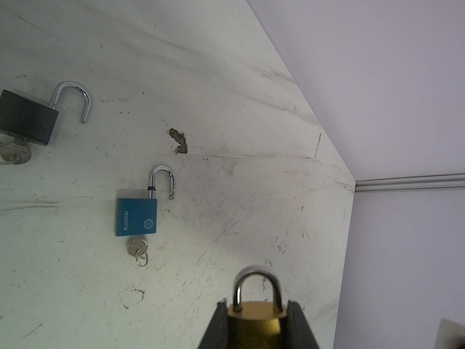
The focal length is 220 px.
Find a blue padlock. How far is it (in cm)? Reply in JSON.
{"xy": [135, 222], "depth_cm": 22.1}
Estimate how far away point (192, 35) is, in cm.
29.3
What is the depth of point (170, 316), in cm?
25.8
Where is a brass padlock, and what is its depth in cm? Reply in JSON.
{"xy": [257, 320], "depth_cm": 7.9}
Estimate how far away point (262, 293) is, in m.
0.379
